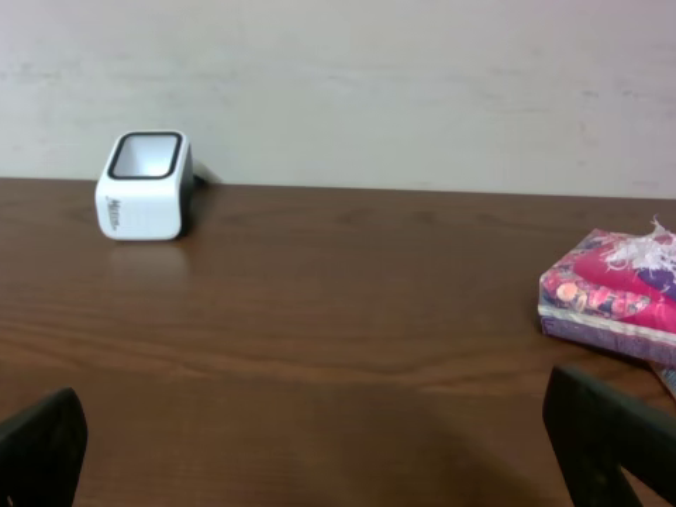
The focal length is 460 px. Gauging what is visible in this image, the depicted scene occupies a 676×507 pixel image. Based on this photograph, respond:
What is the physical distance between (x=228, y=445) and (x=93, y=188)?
0.462 metres

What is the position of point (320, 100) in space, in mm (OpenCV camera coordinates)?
(-22, -188, 561)

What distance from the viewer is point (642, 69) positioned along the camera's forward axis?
54.2cm

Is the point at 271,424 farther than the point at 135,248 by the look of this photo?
No

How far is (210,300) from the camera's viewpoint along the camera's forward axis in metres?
0.397

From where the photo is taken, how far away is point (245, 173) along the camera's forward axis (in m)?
0.610

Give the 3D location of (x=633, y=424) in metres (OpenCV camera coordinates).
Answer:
(0.046, 0.027, 0.076)

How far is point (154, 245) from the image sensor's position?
47.3 cm

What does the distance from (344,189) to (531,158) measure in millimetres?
239

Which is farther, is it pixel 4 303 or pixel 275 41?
pixel 275 41

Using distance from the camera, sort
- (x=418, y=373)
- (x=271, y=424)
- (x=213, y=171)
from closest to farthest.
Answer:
1. (x=271, y=424)
2. (x=418, y=373)
3. (x=213, y=171)

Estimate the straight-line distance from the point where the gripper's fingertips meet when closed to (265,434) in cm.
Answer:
20.9

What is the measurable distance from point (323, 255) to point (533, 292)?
7.88 inches

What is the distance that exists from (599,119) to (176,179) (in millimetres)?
498

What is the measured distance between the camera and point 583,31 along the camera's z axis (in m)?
0.523

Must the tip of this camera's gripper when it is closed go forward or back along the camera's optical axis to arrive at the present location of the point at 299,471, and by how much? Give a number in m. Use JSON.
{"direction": "forward", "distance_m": 0.170}

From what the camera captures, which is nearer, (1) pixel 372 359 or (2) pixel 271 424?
(2) pixel 271 424

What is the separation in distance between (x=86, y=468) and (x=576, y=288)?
348mm

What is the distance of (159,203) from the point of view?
453 mm

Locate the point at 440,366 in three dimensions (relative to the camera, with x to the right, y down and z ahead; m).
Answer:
(0.075, 0.084, 0.345)

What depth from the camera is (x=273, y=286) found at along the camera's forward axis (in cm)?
42.1

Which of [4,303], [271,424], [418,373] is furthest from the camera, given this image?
[4,303]

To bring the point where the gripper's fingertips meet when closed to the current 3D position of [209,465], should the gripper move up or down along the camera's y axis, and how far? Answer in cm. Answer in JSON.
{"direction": "down", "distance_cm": 9.0}

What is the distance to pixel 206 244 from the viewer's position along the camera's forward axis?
18.95 inches

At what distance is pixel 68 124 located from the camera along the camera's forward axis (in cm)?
57.9

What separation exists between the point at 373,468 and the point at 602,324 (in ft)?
0.634

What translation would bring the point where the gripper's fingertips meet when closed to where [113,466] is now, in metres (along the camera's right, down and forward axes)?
(-0.124, 0.091, 0.163)
